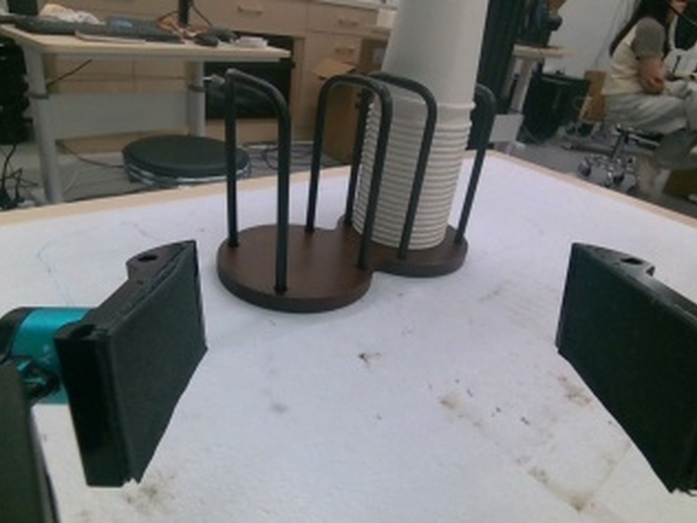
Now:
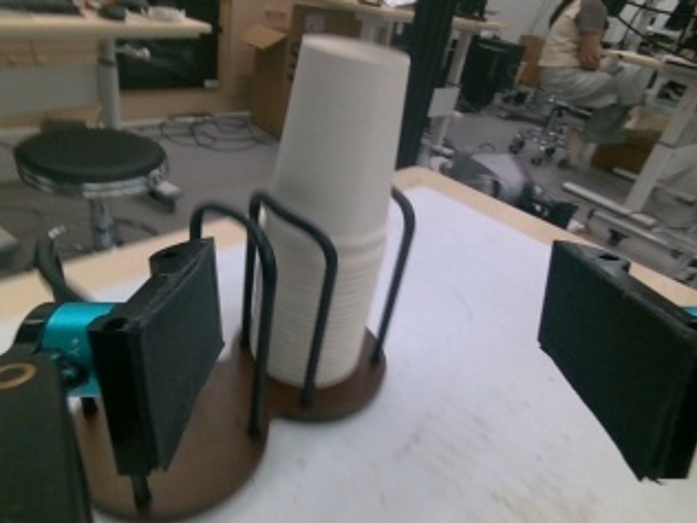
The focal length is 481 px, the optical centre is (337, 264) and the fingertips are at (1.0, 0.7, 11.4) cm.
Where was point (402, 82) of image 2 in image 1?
out of view
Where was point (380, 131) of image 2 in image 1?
[471, 18]
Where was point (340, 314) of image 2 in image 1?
[435, 174]
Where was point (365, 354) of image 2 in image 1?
[448, 237]
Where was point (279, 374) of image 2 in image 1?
[380, 235]
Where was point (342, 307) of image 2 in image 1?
[435, 172]
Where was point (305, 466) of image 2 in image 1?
[404, 297]
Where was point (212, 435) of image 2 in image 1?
[327, 264]
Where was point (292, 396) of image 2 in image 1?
[390, 252]
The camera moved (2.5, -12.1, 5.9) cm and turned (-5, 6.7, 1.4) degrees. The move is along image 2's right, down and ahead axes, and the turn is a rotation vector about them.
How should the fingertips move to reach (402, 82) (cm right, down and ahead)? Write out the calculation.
Same point in image 1: out of view, so can't triangulate
Depth by eye ≈ 23.2 cm
Right of the camera = (x - centre x) · depth / focal length = (402 - 337) · 23.2 / 481 = 3.1 cm
Down from the camera = (y - centre y) · depth / focal length = (82 - 264) · 23.2 / 481 = -8.8 cm
From the fingertips = (right, down, depth) - fingertips = (3.1, -8.8, 23.2) - (1.0, 0.7, 11.4) = (2.1, -9.5, 11.8) cm
Between the fingers? no
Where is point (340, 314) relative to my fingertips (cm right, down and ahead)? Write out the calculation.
Same point in image 1: (435, 174)
Lens distortion: small
Corrected for the turn = (435, 174) rotated by (5, -6.7, -1.4) degrees = (376, 130)
Parallax in y = 130 - 314 = -184 px
Pixels from centre = 130 - 264 = -134 px
Depth = (focal length · move down - pixels from centre · move ahead) / parallax = (481 · (-12.1) - (-134) · 5.9) / (-184) = (-5820.1 - (-790.6)) / (-184) = -5029.5 / (-184) = 27.3 cm
Right of the camera = (x - centre x) · depth / focal length = (340 - 337) · 27.3 / 481 = 0.2 cm
Down from the camera = (y - centre y) · depth / focal length = (314 - 264) · 27.3 / 481 = 2.8 cm
From the fingertips = (right, down, depth) - fingertips = (0.2, 2.8, 27.3) - (1.0, 0.7, 11.4) = (-0.8, 2.1, 15.9) cm
Between the fingers? no
